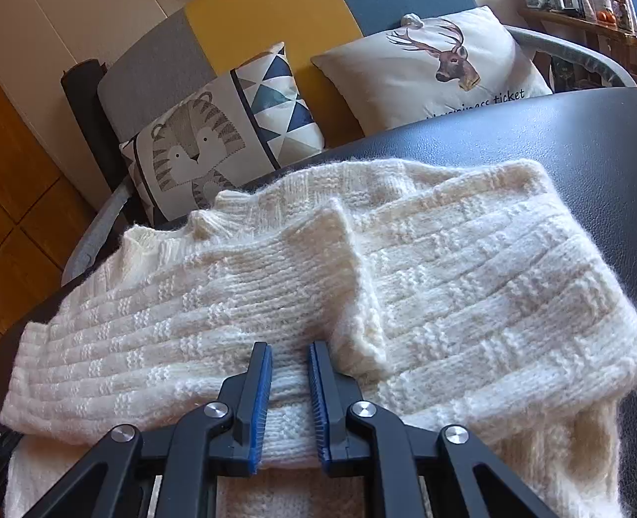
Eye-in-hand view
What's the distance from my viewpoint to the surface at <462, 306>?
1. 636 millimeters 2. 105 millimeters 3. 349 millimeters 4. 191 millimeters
2. 105 millimeters
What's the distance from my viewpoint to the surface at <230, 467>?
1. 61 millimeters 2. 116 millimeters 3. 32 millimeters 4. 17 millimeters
1. 61 millimeters
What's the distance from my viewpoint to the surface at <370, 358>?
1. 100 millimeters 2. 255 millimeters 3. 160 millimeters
1. 100 millimeters
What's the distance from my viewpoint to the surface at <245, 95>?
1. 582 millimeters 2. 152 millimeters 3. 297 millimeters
1. 582 millimeters
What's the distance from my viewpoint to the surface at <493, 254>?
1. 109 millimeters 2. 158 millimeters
1. 109 millimeters
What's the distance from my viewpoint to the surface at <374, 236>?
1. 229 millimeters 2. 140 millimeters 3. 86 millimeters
2. 140 millimeters
